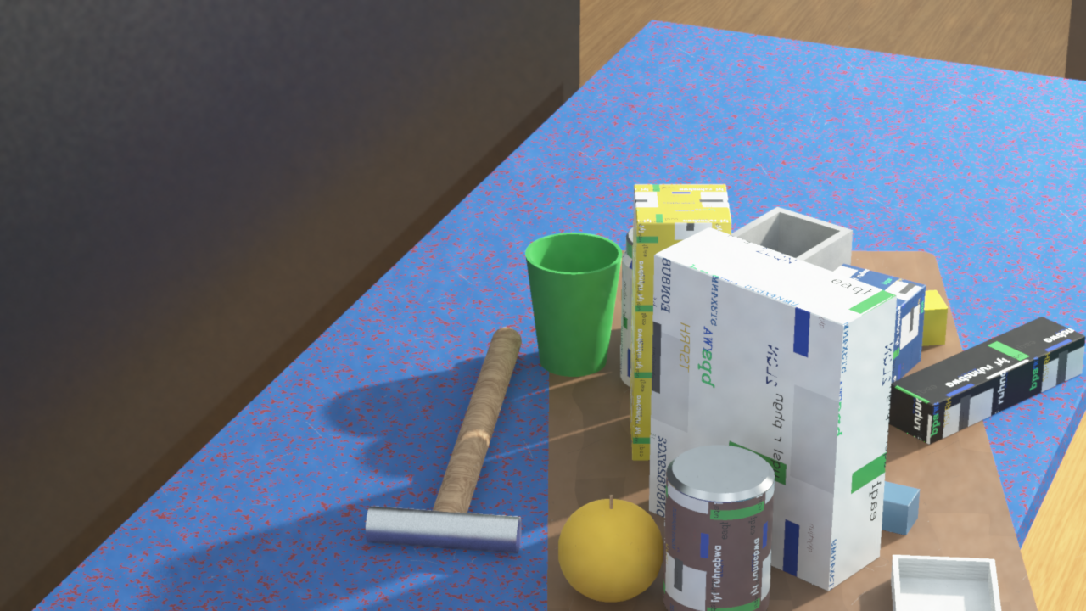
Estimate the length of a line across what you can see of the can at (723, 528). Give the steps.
Real size: about 7.2 cm
Edges: (665, 527), (771, 529)
Size in pixels = sqrt((771 - 665)^2 + (529 - 527)^2) = 106 px
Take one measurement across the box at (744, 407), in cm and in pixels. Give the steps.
Real size: about 17.8 cm
Edges: (651, 401), (888, 417)
Size in pixels = sqrt((888 - 651)^2 + (417 - 401)^2) = 238 px
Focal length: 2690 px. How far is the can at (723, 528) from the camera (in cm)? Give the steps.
Depth = focal length * real size / size in pixels = 2690 * 7.2 / 106 = 182.7 cm
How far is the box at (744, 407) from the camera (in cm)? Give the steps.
Depth = focal length * real size / size in pixels = 2690 * 17.8 / 238 = 201.2 cm
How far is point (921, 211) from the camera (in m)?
2.48
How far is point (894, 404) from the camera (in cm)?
210.6
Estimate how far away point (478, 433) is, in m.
2.06
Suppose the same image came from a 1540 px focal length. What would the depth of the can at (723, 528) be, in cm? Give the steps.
Depth = focal length * real size / size in pixels = 1540 * 7.2 / 106 = 104.6 cm
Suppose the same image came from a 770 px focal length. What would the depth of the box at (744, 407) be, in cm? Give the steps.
Depth = focal length * real size / size in pixels = 770 * 17.8 / 238 = 57.6 cm
